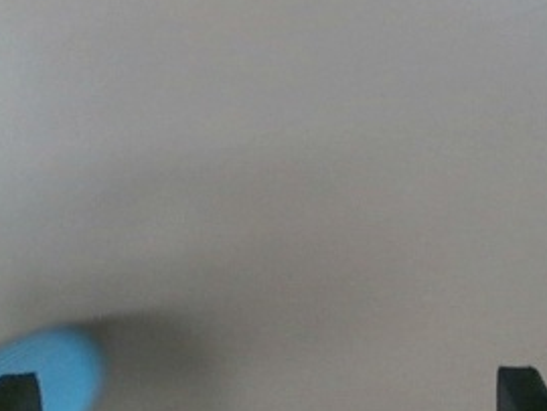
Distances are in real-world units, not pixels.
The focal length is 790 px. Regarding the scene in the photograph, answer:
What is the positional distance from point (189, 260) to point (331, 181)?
3.68 inches

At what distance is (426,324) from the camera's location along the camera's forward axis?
1.452 feet

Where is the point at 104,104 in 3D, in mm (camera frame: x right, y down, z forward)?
(-95, -58, 446)

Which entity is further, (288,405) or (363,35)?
(288,405)

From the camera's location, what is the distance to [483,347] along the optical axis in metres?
0.440

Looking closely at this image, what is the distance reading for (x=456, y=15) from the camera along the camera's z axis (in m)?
0.403

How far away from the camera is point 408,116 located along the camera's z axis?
1.375 feet

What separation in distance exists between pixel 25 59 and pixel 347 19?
7.27 inches

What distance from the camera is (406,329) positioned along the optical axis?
0.445 metres

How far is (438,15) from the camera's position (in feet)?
1.327

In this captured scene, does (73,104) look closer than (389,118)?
No

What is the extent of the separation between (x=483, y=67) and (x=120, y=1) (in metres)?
0.202

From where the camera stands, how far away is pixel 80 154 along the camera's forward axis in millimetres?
455

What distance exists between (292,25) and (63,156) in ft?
0.499

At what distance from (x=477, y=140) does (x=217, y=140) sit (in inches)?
5.60

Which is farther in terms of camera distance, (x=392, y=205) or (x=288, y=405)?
(x=288, y=405)

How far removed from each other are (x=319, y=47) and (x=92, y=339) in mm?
216

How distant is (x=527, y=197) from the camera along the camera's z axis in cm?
41.8

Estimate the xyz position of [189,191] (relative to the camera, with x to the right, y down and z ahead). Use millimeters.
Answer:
(-47, -9, 449)

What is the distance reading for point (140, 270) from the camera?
0.464 metres

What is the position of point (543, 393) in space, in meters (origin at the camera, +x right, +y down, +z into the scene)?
(0.047, 0.033, 0.139)
